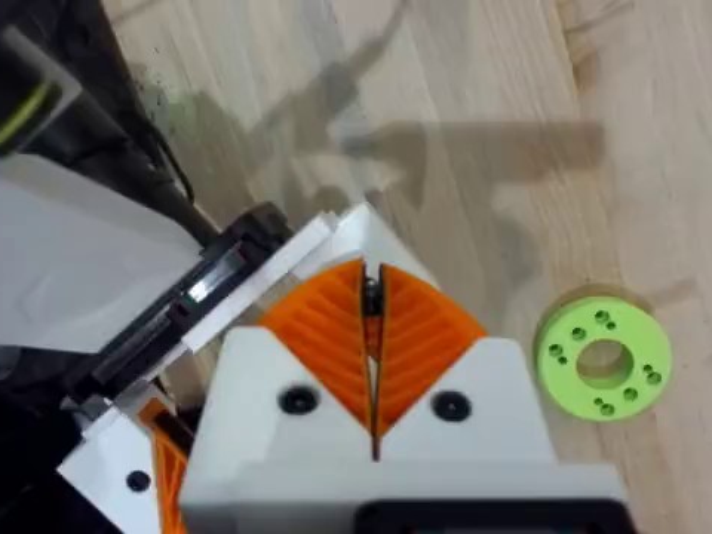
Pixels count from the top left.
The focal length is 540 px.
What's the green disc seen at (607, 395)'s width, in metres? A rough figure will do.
About 0.09 metres.
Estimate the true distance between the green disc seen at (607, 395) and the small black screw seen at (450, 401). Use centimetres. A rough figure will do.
About 30 centimetres.
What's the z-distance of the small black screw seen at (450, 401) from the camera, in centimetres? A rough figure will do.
About 12 centimetres.
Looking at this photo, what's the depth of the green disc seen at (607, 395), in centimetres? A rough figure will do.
About 38 centimetres.
